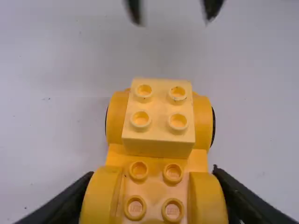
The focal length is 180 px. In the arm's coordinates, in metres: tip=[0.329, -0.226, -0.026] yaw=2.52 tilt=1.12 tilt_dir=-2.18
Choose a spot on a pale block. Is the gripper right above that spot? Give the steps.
Pale block: pixel (159, 108)
Spot straight below the gripper: (154, 180)
Gap right in the picture ≈ 0.003 m
Gap up in the picture ≈ 0.025 m
Picture right, in the arm's axes = (cos(yaw), sin(yaw)) = (cos(2.52), sin(2.52)) = (-0.813, 0.582)
Picture up, in the arm's axes = (-sin(yaw), cos(yaw)) = (-0.582, -0.813)
Move = gap right * picture right + gap up * picture up = 0.003 * (-0.813, 0.582) + 0.025 * (-0.582, -0.813) = (-0.017, -0.019) m
Goal = tip + move = (0.329, -0.226) + (-0.017, -0.019) = (0.312, -0.245) m
Length of the move = sqrt((-0.017)^2 + (-0.019)^2) = 0.025 m
Lined up (within 0.02 m)? 0.025 >= 0.02, so no
